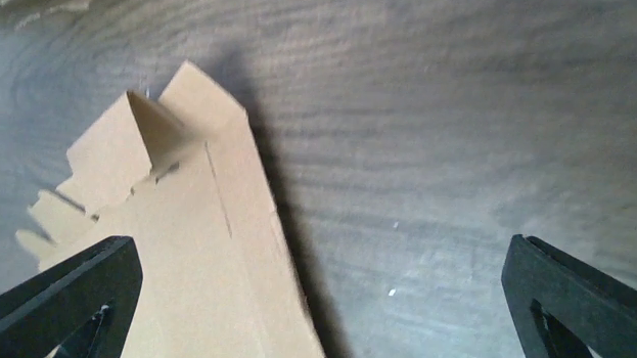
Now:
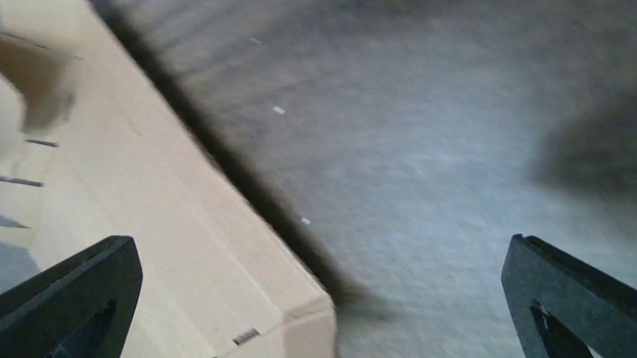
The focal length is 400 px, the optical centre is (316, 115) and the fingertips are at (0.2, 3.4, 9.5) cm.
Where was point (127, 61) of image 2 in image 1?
[260, 178]
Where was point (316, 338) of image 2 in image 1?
out of view
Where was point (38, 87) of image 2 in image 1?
[155, 147]
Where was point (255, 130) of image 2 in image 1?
[357, 294]
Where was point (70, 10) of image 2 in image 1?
[224, 111]
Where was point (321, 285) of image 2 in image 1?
out of view
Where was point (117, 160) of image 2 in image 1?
[193, 241]
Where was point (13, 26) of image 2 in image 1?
[169, 100]
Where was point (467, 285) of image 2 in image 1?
out of view
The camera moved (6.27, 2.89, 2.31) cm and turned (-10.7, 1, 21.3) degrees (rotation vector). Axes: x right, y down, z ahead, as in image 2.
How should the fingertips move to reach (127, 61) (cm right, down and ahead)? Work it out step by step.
Same point in image 1: (260, 178)
Lens distortion: small
Corrected for the turn = (260, 178) rotated by (10.7, -1, -21.3) degrees = (267, 122)
Disparity in x = 267 - 127 = 140 px
Pixels from centre = 267 - 316 = -49 px
Depth = (focal length * move right - pixels from centre * move ahead) / disparity = (400 * 6.27 - (-49) * 2.31) / 140 = (2508 - (-113.19)) / 140 = 2621.19 / 140 = 18.7 cm
Right of the camera = (x - centre x) * depth / focal length = (127 - 316) * 18.7 / 400 = -8.8 cm
Down from the camera = (y - centre y) * depth / focal length = (61 - 115) * 18.7 / 400 = -2.5 cm
From the fingertips = (right, down, depth) - fingertips = (-8.8, -2.5, 18.7) - (0.2, 3.4, 9.5) = (-9.0, -5.9, 9.2) cm
Between the fingers? no
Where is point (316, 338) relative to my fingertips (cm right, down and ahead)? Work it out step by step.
Same point in image 1: out of view, so can't triangulate
Depth: about 16.6 cm
Right of the camera = (x - centre x) * depth / focal length = (316 - 316) * 16.6 / 400 = 0.0 cm
Down from the camera = (y - centre y) * depth / focal length = (338 - 115) * 16.6 / 400 = 9.3 cm
From the fingertips = (right, down, depth) - fingertips = (0.0, 9.3, 16.6) - (0.2, 3.4, 9.5) = (-0.2, 5.9, 7.1) cm
Between the fingers? no
